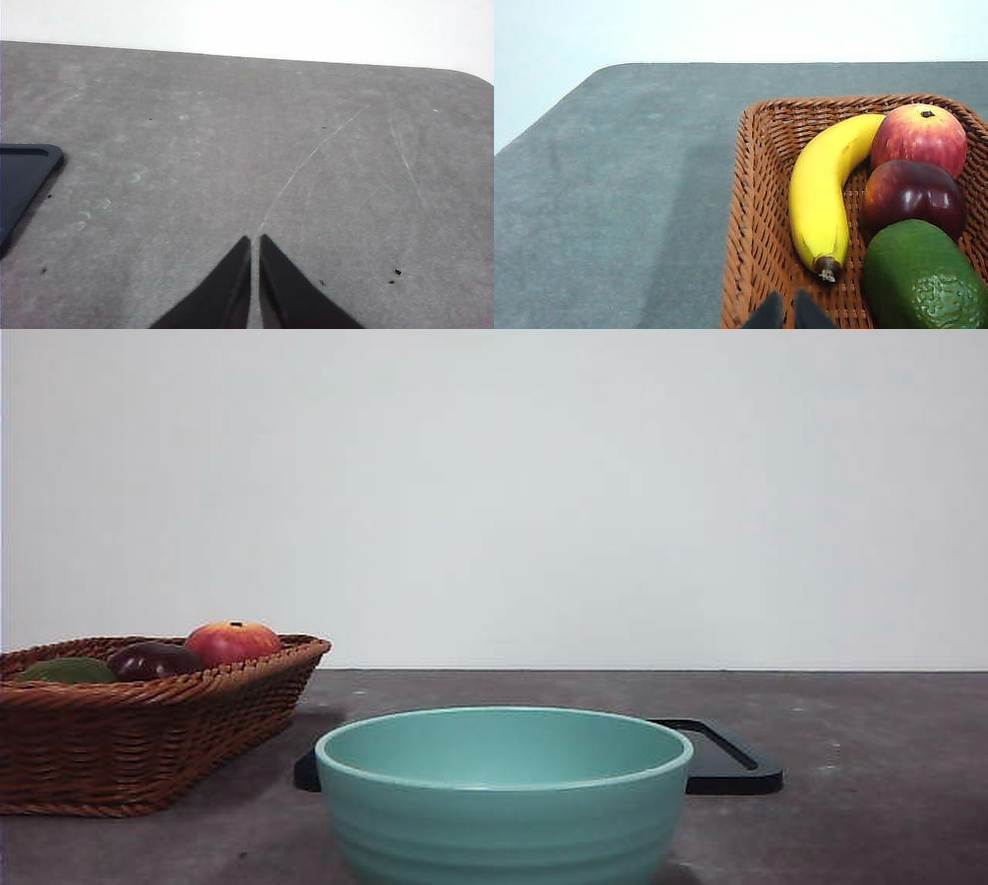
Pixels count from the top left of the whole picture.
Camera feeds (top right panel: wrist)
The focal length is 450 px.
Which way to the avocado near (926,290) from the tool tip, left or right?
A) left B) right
B) right
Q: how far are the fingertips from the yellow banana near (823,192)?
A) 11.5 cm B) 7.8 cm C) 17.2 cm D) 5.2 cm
C) 17.2 cm
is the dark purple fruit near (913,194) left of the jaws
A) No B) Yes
A) No
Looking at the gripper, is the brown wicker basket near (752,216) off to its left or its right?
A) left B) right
A) left
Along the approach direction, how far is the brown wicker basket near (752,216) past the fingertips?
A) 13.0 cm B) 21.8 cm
A) 13.0 cm
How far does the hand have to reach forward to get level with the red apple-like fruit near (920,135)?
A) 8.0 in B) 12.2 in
A) 8.0 in
